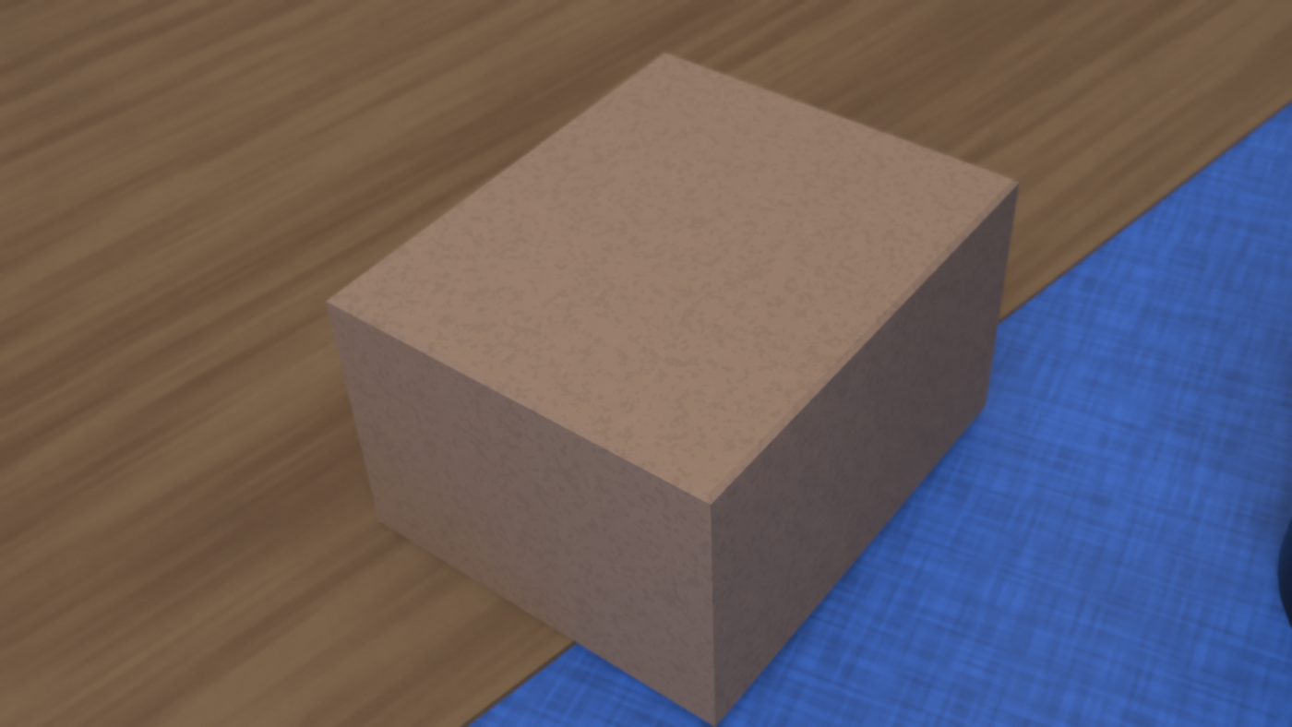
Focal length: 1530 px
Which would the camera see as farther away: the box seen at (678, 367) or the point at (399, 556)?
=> the point at (399, 556)
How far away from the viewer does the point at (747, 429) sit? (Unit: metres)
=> around 0.192 meters
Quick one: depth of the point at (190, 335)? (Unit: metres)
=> around 0.284 meters
